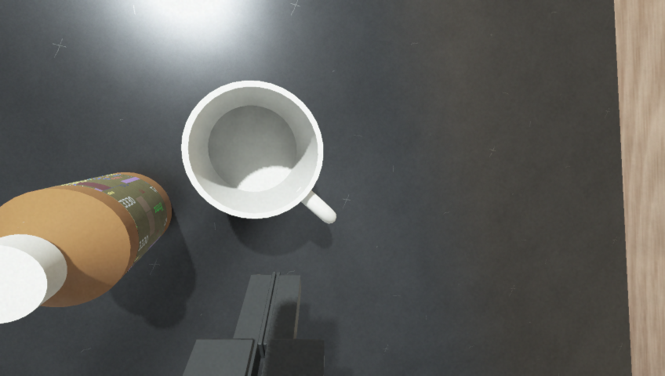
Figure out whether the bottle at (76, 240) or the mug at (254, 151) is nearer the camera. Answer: The bottle
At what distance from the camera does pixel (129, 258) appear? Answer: Around 5.9 inches
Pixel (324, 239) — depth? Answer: Around 10.7 inches
